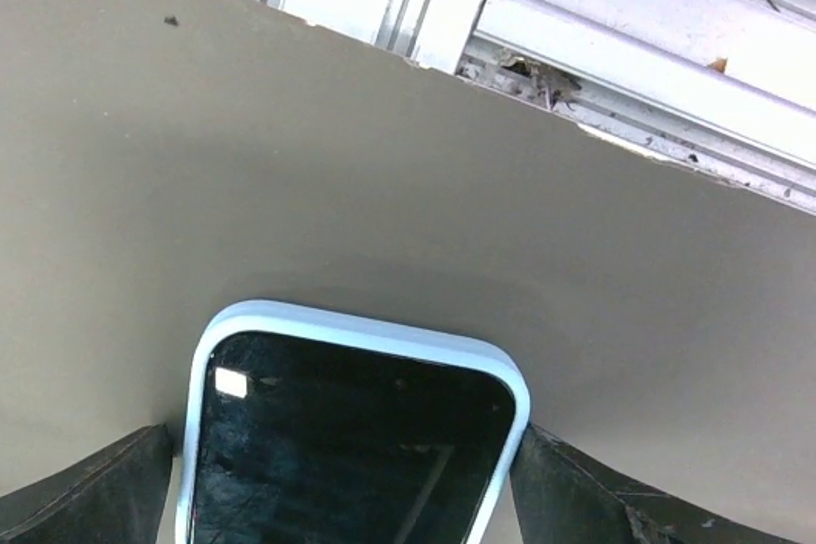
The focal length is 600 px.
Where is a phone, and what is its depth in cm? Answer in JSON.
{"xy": [351, 443], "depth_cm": 13.9}
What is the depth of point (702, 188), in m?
0.123
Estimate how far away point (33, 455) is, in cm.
15.4
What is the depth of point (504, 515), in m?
0.163
